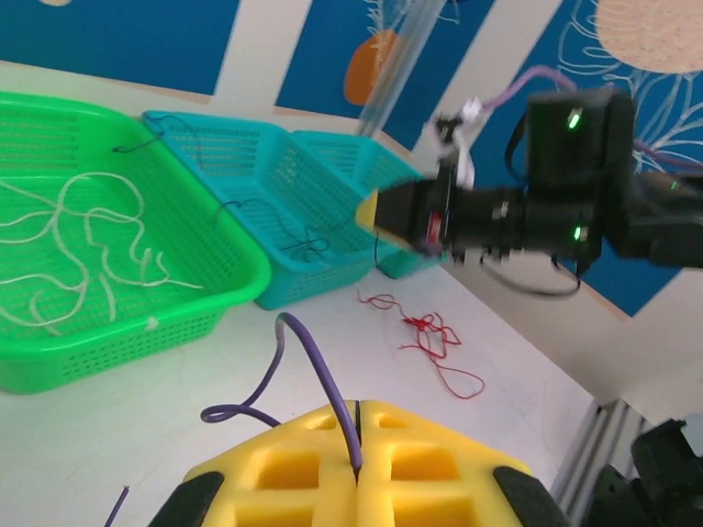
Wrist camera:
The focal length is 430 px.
**dist the surface at (113,202) to the surface at (76,260) (cm)? Leave out the unit.**
12.9

**depth from camera for the surface at (615,62)
(in cm) Leave out the unit.**
68.7

**Next, the distance between the surface at (144,34) and the surface at (615,62). (in cm) Leave out the unit.**
70.6

